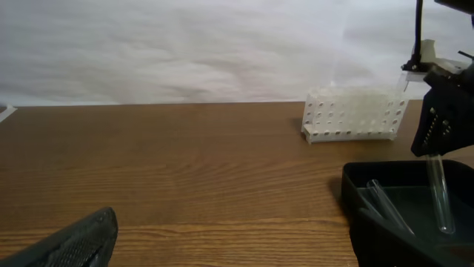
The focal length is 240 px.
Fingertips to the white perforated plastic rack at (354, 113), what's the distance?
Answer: 42.7 centimetres away.
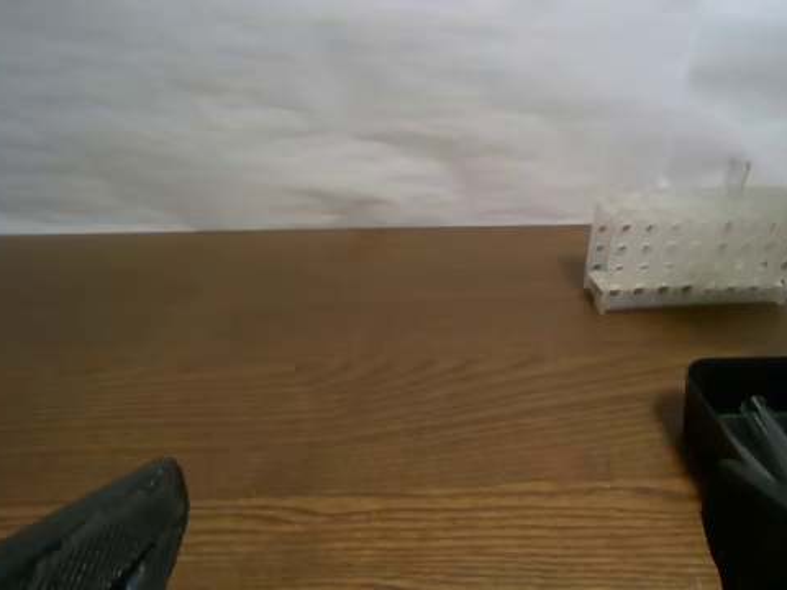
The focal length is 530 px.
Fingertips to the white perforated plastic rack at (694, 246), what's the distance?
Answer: 41.6 centimetres away.
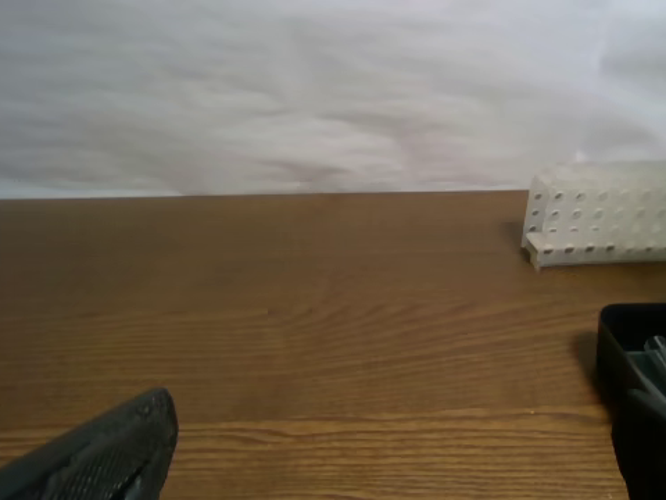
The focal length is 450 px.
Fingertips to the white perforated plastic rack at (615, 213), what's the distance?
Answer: 42.4 centimetres away.
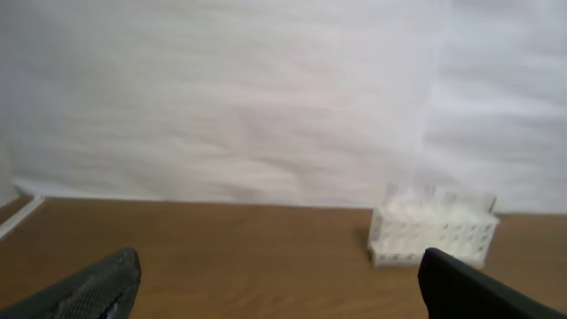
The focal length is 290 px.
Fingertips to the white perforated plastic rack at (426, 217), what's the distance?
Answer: 42.0 centimetres away.
